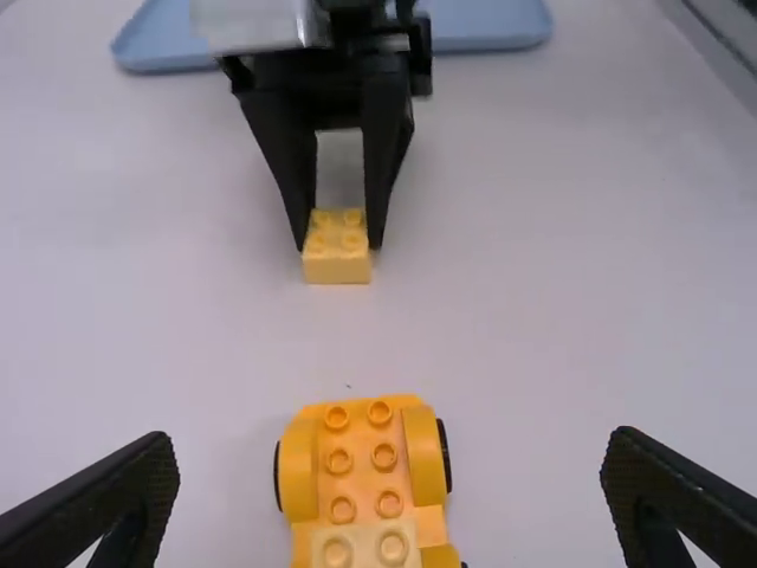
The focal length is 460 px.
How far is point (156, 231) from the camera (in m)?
0.272
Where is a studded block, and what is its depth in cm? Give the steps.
Pixel: (336, 264)
Edges: (337, 208), (337, 284)
Size in the image = 284 - 208 = 76 px
Actual size ≈ 4.0 cm
Distance = focal length · actual size / size in the image = 460 · 4.0 / 76 = 24.2 cm
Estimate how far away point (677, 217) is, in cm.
25.6
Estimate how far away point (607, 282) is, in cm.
23.1
